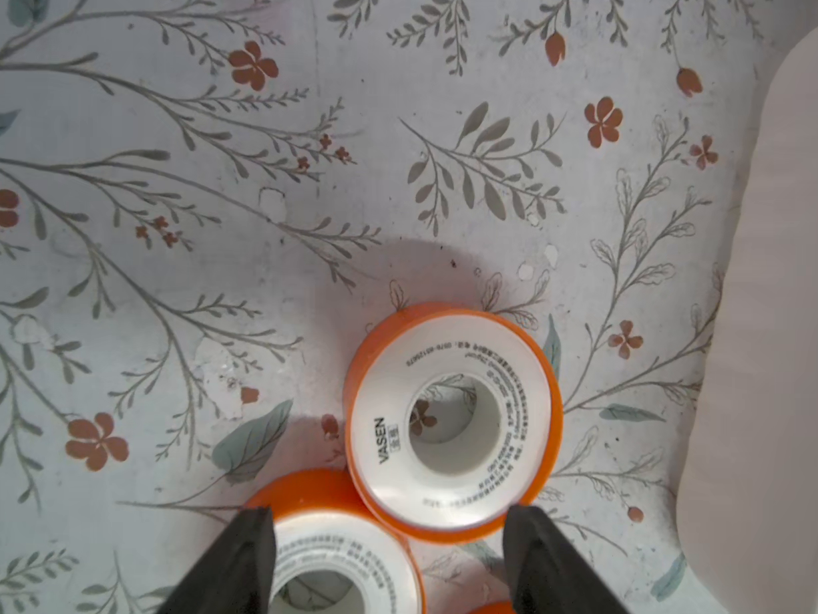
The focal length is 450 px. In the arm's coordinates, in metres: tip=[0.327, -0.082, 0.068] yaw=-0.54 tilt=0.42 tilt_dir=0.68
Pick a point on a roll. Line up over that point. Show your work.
Roll: at (452, 396)
Where the gripper would land: (381, 443)
Offset right in the picture ≈ 0.029 m
Offset up in the picture ≈ 0.004 m
Picture right, in the arm's axes = (cos(yaw), sin(yaw)) = (cos(-0.54), sin(-0.54)) = (0.858, -0.514)
Picture up, in the arm's axes = (-sin(yaw), cos(yaw)) = (0.514, 0.858)
Move = offset right * picture right + offset up * picture up = 0.029 * (0.858, -0.514) + 0.004 * (0.514, 0.858) = (0.027, -0.011) m
Goal = tip + move = (0.327, -0.082) + (0.027, -0.011) = (0.354, -0.093) m
Length of the move = sqrt(0.027^2 + (-0.011)^2) = 0.029 m
Already lined up (within 0.02 m)? 0.029 >= 0.02, so no
